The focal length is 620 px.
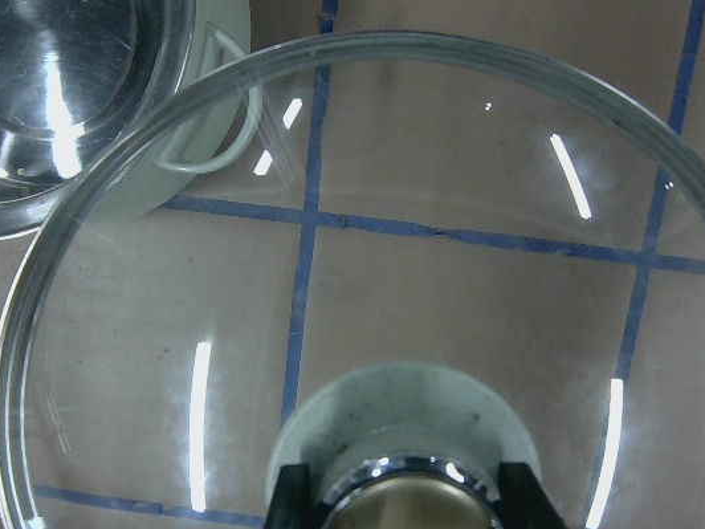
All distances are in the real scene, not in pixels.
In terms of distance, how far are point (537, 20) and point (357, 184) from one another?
15.8 centimetres

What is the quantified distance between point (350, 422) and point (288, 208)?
0.966ft

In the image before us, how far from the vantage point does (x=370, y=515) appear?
0.418 ft

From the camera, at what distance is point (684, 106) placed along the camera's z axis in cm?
40.7

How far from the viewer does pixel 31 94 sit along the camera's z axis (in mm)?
381

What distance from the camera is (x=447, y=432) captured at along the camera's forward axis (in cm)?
14.7

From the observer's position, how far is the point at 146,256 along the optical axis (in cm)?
43.8

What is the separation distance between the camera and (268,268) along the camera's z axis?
17.18 inches

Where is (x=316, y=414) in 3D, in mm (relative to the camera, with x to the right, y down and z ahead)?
(-9, 37, 151)

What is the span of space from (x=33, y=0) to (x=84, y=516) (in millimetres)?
364

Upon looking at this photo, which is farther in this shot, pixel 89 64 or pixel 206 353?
pixel 206 353

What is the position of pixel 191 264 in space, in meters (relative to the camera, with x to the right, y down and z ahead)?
(-0.114, 0.000, 0.438)

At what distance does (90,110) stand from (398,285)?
22.8cm

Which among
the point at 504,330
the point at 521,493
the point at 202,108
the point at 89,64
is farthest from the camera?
the point at 504,330

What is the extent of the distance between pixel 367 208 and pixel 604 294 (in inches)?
6.97

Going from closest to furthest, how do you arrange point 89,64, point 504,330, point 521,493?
point 521,493, point 89,64, point 504,330

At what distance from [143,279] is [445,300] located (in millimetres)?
216

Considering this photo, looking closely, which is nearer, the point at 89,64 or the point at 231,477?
the point at 89,64

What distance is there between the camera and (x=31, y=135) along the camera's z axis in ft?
1.257

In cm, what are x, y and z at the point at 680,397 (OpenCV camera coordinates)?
(23.7, 9.6, 44.1)

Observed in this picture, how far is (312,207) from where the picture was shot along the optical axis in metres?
0.428

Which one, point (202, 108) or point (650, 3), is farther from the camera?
point (650, 3)

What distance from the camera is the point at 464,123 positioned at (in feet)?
1.360
